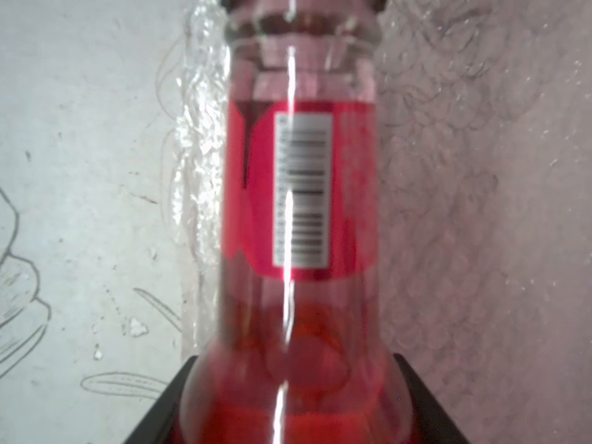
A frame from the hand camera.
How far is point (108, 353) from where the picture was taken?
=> ~0.105 m
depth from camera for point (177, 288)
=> ~0.104 m
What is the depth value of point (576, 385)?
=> ~0.143 m
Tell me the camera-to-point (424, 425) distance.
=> ~0.072 m
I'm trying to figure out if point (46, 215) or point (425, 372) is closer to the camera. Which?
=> point (46, 215)
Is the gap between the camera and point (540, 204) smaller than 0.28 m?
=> yep
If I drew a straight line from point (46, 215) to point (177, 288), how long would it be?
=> ~0.044 m
